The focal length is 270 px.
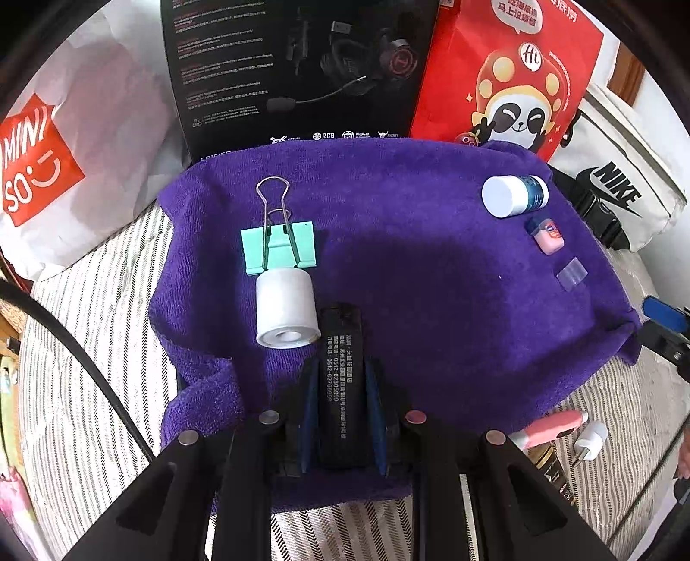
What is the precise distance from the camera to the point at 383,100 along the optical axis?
0.602 feet

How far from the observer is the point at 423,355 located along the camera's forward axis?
135mm

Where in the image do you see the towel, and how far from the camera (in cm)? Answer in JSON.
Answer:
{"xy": [431, 302], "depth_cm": 15.0}

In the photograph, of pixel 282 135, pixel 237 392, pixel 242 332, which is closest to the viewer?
pixel 237 392

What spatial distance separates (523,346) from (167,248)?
258 mm

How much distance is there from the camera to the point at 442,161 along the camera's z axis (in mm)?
194

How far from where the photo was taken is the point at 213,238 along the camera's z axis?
138mm

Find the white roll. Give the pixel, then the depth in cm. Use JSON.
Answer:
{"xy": [287, 309], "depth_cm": 11.3}

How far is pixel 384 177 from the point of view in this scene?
0.632ft

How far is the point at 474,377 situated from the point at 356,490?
0.087 m

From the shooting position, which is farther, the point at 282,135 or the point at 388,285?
the point at 282,135

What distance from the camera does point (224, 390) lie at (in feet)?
0.314

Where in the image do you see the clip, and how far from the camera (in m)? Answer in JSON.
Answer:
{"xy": [279, 248], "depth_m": 0.146}

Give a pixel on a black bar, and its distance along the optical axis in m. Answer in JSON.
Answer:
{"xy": [341, 389], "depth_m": 0.110}

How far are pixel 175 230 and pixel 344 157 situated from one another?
0.423ft

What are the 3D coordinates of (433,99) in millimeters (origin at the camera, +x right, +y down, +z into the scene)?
(84, -180, 177)

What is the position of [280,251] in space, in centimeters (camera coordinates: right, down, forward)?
(-3.4, -2.7, 14.6)

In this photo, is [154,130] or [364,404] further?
[154,130]

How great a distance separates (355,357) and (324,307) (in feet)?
0.098

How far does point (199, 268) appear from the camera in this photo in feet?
0.393

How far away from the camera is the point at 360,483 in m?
0.098
